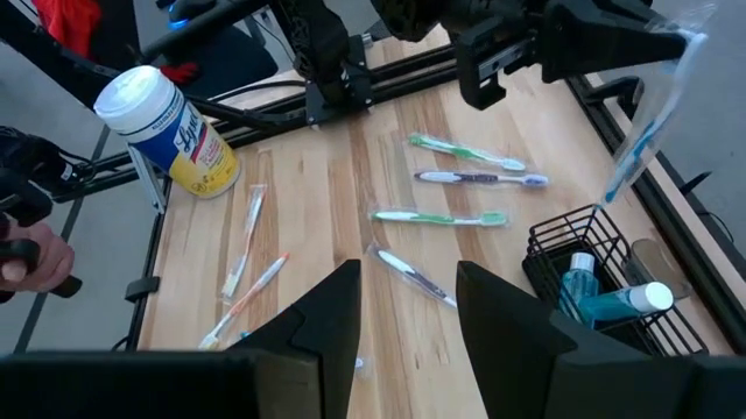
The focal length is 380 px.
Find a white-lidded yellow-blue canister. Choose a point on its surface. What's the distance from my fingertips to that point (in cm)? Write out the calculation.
Where the fingertips would meet: pixel (409, 274), depth ~ 10.9 cm
White-lidded yellow-blue canister: pixel (143, 108), depth ~ 52.1 cm
Ahead = object depth - fingertip depth = 52.1 - 10.9 = 41.2 cm
Right of the fingertips ~ -32.9 cm
Down from the fingertips ~ -16.0 cm
Total distance = sqrt(ahead**2 + right**2 + down**2) = sqrt(41.2**2 + (-32.9)**2 + (-16.0)**2) = 55.1 cm
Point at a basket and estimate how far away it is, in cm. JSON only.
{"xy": [659, 333], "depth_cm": 38.8}
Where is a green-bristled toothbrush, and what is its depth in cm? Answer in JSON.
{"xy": [491, 219], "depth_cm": 50.5}
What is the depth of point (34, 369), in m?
0.036
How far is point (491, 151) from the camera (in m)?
0.564
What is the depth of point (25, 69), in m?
3.291
